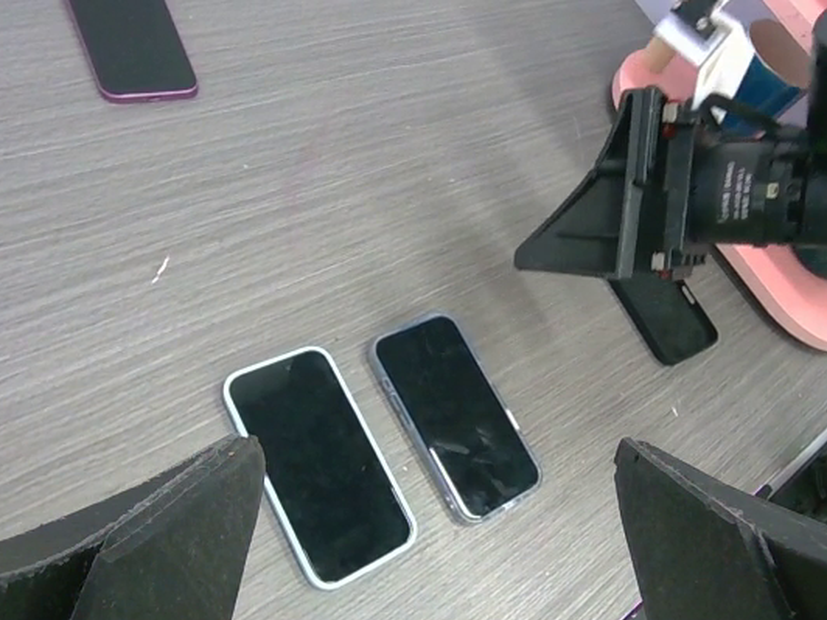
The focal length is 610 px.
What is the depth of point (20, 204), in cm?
39.6
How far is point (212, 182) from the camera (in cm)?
45.2
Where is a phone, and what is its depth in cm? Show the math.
Position in the image: (342, 512)
Edge pixels: (266, 360), (370, 569)
Apparent size = sqrt((370 - 266)**2 + (569 - 360)**2) = 233 px
True size ~ 15.0 cm
Distance from the camera = focal length * true size / apparent size = 610 * 15.0 / 233 = 39.3 cm
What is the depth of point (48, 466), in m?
0.345
